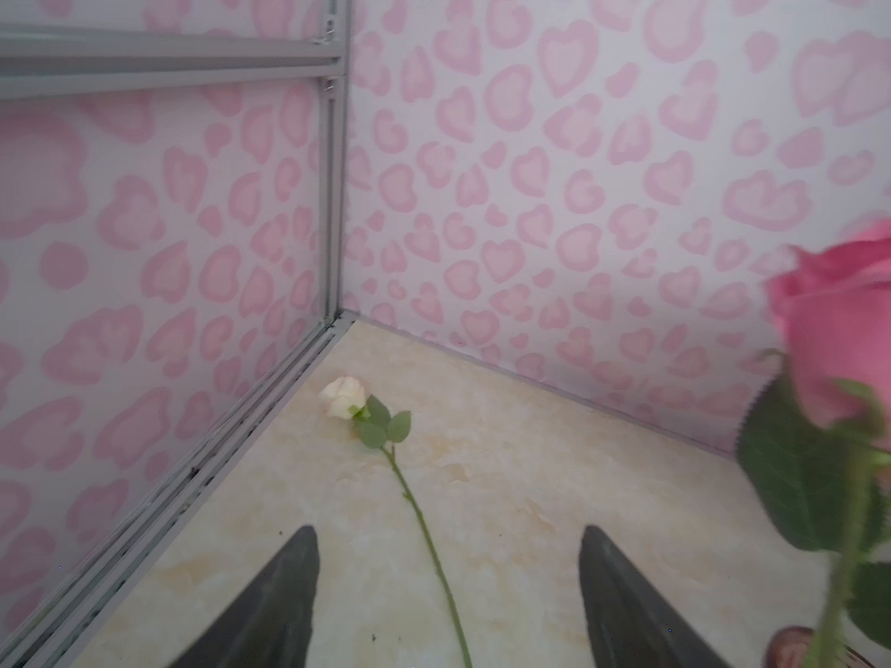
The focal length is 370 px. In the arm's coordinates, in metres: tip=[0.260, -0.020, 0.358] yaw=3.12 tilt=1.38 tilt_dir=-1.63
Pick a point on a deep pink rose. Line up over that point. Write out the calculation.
Deep pink rose: at (886, 329)
Spot straight below the gripper: below the image
Error right in the image: about 0.101 m
Error up in the image: about 0.032 m
Image right, in the arm's axes = (cos(yaw), sin(yaw)) = (cos(3.12), sin(3.12)) = (-1.000, 0.022)
Image up, in the arm's axes = (-sin(yaw), cos(yaw)) = (-0.022, -1.000)
Move = error right * image right + error up * image up = 0.101 * (-1.000, 0.022) + 0.032 * (-0.022, -1.000) = (-0.102, -0.030) m
Target = tip + move = (0.260, -0.020) + (-0.102, -0.030) = (0.158, -0.050) m
Distance to move = sqrt((-0.102)^2 + (-0.030)^2) = 0.106 m
Lined up to begin with (within 0.02 m)? 0.106 >= 0.02, so no
